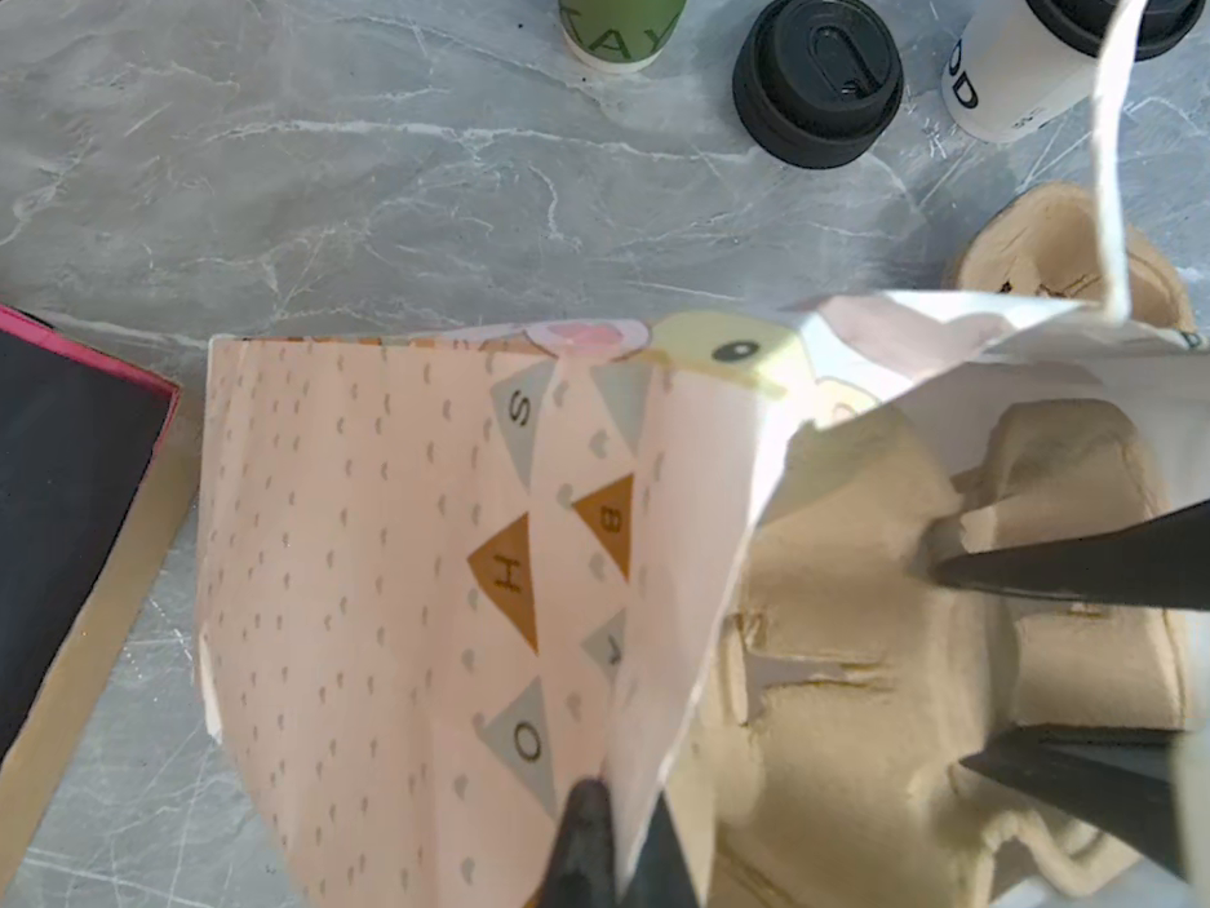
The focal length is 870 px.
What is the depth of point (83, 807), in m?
0.36
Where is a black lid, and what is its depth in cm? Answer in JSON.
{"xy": [816, 69], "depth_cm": 45.5}
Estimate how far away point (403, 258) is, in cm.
44.3
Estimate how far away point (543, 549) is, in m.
0.11
